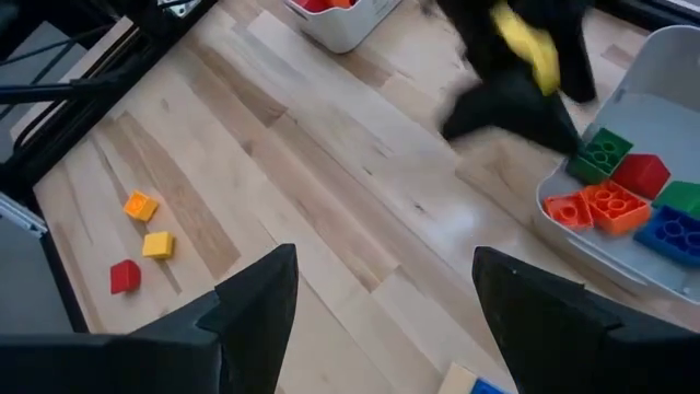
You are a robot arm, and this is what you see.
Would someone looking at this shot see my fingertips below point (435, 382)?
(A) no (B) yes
A
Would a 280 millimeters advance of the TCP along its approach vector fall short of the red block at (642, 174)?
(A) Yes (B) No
B
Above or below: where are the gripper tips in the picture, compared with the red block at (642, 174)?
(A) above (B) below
B
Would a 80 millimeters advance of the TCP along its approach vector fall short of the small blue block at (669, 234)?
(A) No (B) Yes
B
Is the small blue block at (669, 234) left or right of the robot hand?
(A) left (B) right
B
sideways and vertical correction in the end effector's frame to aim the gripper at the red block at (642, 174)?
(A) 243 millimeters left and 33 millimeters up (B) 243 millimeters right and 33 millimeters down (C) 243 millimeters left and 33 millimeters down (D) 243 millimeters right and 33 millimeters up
B
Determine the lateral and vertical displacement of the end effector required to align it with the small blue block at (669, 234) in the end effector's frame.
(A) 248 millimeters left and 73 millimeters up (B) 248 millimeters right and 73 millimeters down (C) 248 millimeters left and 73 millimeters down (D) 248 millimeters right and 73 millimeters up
B
